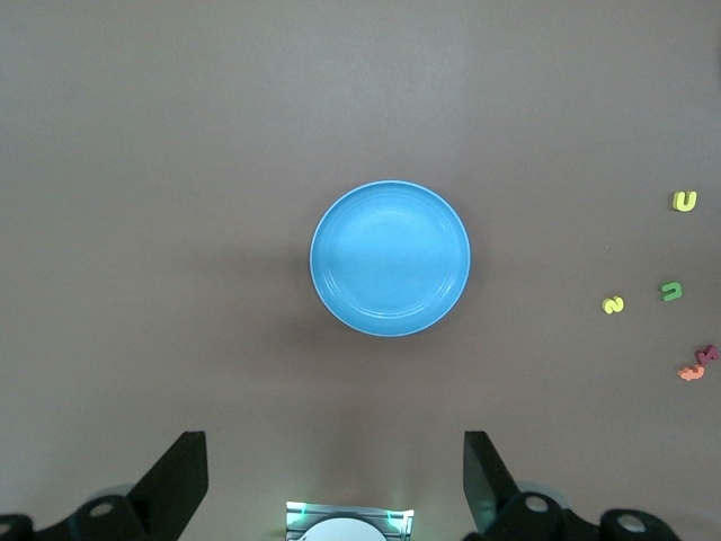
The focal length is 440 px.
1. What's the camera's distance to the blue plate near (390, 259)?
0.555m
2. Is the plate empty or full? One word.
Empty
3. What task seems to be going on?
Unclear, perhaps sorting letters onto a plate
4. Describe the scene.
A round blue plate with nothing on it sits near the middle of a plain grey-brown surface. Several small colourful letter-shaped pieces are scattered on the right side. Two dark gripper fingers reach in from the bottom, with a white rounded object between them at the edge.
